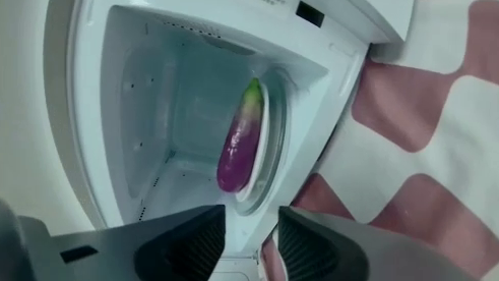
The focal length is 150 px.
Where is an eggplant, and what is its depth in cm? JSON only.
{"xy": [240, 146], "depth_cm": 20.0}
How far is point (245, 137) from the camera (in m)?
0.20
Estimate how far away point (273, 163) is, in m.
0.18
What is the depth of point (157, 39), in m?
0.16
